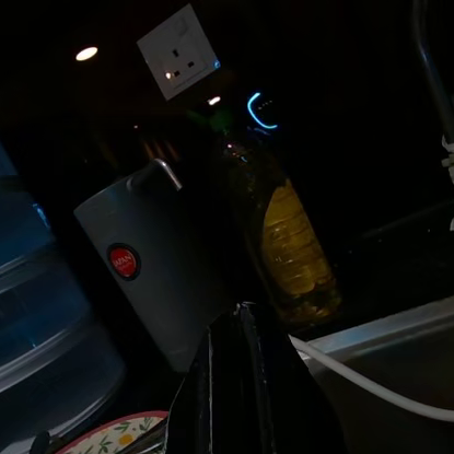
**Does the width of the white wall socket at column 177, row 51 exceed 7.5 inches?**
No

